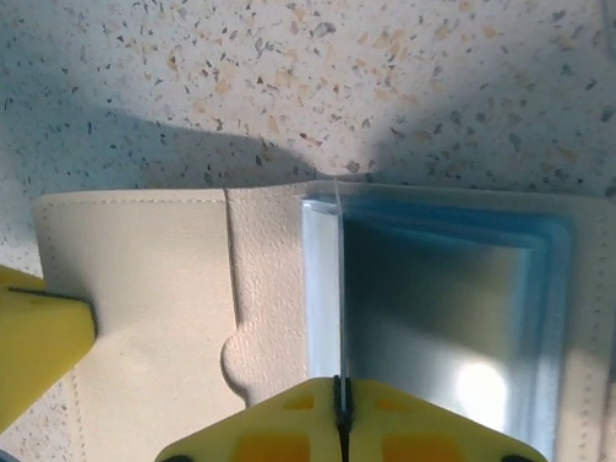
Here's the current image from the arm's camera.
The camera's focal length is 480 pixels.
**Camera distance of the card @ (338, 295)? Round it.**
12 centimeters

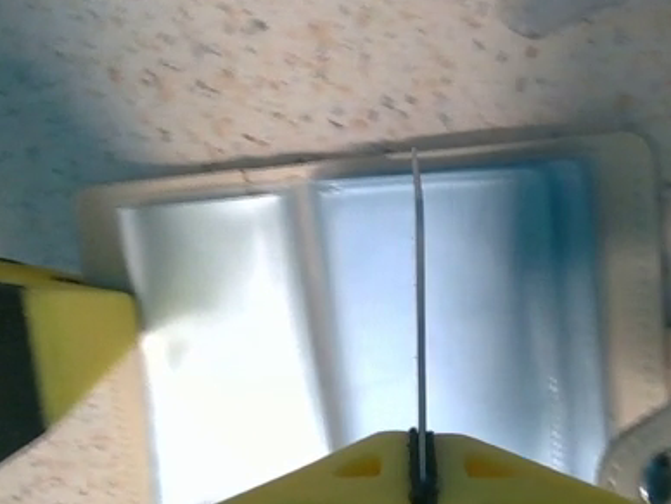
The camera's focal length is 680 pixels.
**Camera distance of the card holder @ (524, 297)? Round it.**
15 centimeters

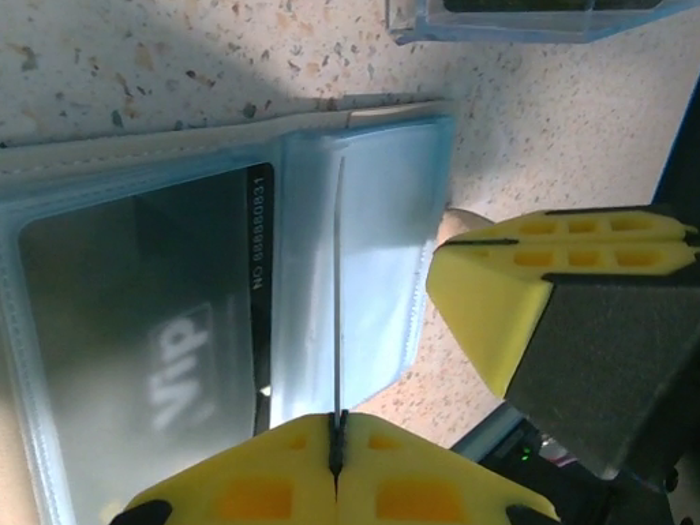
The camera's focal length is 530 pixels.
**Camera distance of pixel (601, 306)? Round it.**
12 centimeters

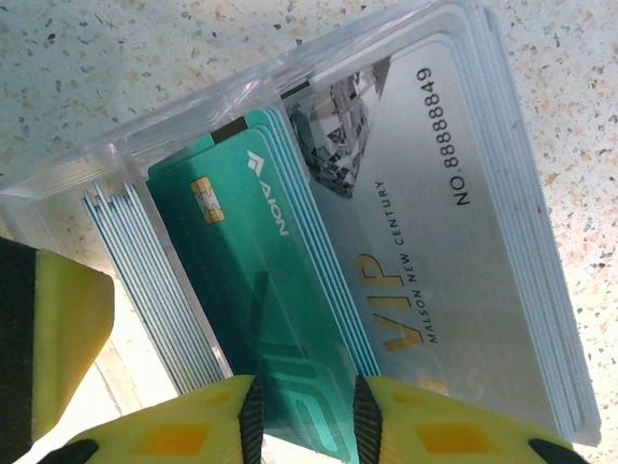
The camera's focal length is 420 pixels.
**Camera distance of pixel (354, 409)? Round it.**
9 centimeters

